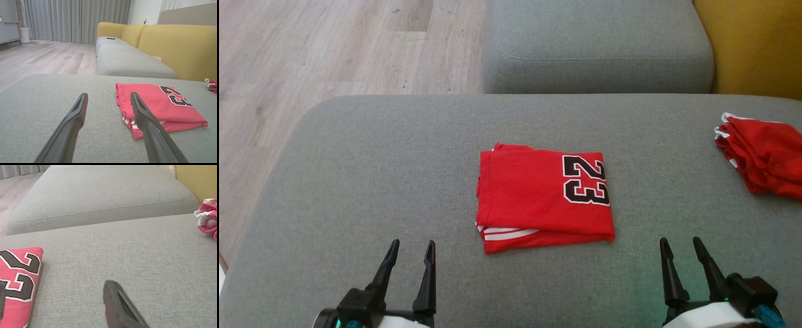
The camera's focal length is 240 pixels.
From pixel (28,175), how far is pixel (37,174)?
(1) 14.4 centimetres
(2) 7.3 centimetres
(1)
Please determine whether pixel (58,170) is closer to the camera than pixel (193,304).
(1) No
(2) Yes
(1)
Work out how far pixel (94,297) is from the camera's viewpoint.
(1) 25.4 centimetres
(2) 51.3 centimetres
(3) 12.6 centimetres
(1)
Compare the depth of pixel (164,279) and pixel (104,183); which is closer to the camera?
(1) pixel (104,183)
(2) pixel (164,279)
(2)
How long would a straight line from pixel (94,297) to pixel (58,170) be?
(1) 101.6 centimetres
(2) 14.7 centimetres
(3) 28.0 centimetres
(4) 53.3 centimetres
(1)
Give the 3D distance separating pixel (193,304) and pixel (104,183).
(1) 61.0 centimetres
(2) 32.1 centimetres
(1)
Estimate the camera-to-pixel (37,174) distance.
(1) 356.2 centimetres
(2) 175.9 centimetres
(1)
